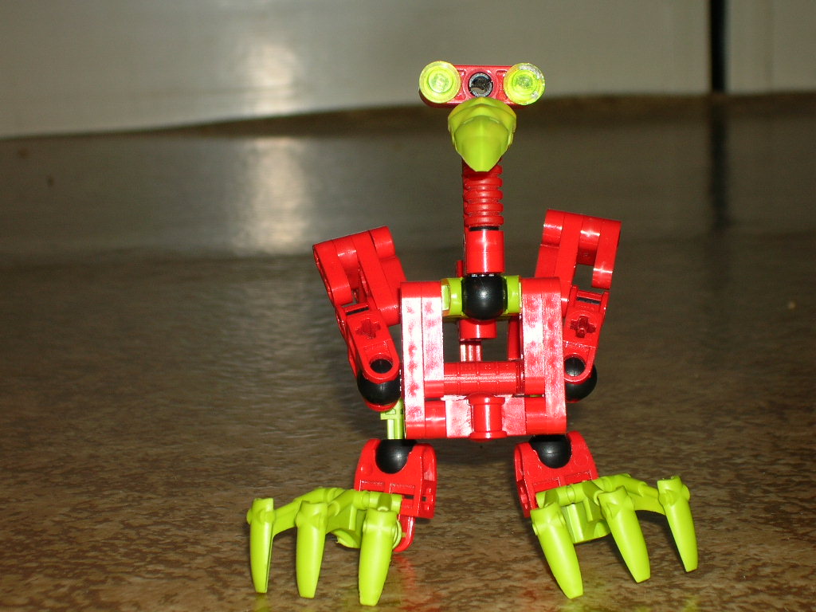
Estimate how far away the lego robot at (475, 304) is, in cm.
49.7
